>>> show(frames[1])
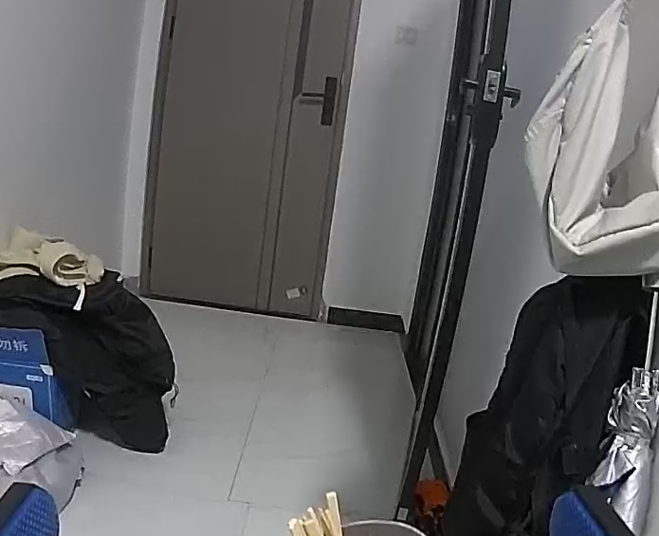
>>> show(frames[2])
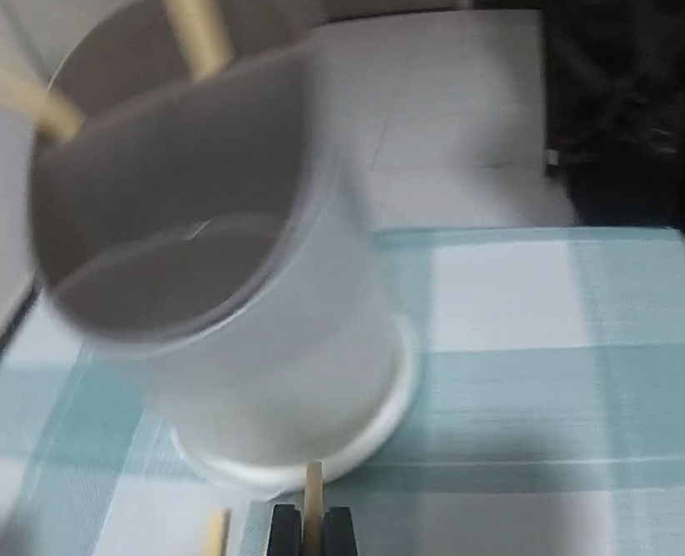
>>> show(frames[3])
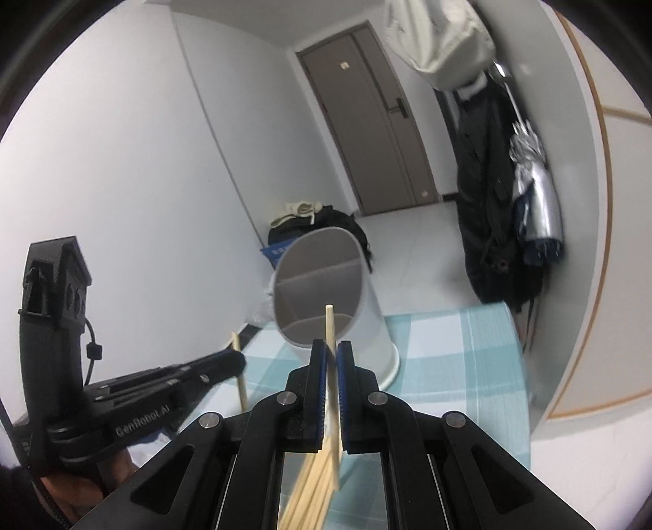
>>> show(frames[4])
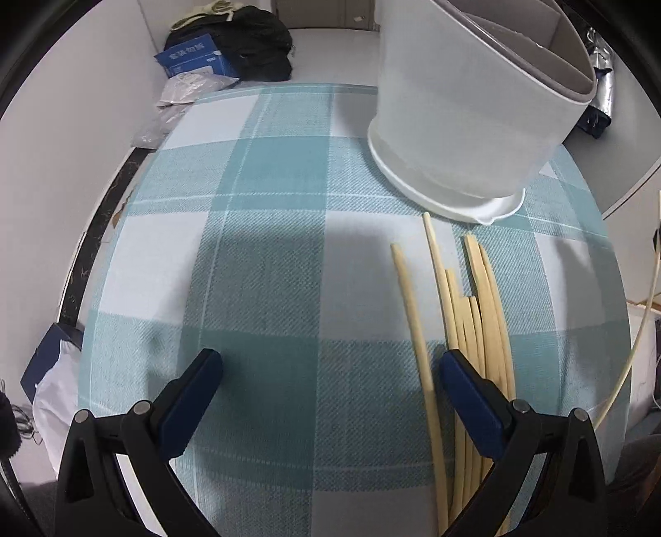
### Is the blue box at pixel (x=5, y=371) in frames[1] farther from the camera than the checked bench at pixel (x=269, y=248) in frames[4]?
yes

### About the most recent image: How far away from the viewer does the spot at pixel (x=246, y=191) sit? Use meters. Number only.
0.14

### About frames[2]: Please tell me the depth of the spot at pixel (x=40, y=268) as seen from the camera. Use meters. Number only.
0.16

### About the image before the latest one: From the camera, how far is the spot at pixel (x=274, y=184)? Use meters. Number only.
1.60

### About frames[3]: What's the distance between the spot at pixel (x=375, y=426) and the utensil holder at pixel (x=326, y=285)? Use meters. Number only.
0.20

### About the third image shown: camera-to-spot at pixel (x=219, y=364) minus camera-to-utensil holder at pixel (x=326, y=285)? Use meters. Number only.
-0.12

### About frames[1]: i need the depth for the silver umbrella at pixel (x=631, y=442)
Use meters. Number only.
0.54

